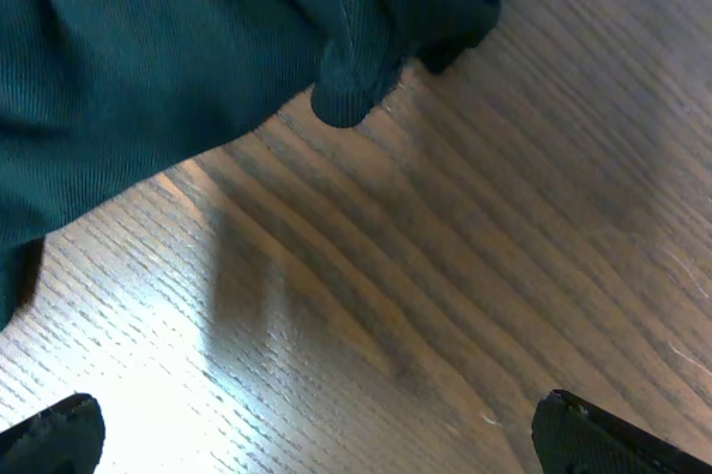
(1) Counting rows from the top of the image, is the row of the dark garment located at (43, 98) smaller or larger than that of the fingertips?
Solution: smaller
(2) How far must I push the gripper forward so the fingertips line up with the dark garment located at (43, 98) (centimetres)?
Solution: 5.8
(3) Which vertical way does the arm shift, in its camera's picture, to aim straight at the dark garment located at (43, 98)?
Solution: up
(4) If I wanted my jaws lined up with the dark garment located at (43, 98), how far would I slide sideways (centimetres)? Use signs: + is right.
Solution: -7.4
